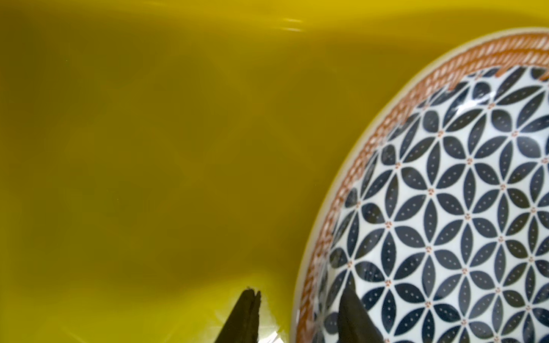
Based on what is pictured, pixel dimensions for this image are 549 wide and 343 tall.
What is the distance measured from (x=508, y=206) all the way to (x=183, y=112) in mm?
159

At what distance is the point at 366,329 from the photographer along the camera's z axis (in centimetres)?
7.2

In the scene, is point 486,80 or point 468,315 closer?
point 486,80

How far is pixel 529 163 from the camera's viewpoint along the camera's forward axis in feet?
0.379

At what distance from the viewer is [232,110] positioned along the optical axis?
0.341 ft

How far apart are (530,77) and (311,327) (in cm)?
12.6

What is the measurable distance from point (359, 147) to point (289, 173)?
0.143 feet

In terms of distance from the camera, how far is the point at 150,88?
9.9 cm

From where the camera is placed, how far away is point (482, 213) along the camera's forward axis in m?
0.117

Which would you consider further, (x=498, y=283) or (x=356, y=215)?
(x=498, y=283)

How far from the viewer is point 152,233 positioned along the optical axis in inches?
4.13

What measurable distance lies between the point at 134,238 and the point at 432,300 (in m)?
0.134

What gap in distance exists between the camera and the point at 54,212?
99 millimetres

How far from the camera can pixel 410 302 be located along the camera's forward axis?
11.6 cm

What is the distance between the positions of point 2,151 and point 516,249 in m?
0.224

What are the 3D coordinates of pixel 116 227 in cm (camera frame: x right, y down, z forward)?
(-5.9, 1.9, 10.3)

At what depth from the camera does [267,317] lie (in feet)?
0.381

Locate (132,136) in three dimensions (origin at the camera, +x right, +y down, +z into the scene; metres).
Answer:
(-0.052, -0.013, 0.100)

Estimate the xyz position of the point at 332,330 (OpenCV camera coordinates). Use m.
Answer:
(0.022, 0.057, 0.098)

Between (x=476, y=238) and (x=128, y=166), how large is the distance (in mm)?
159
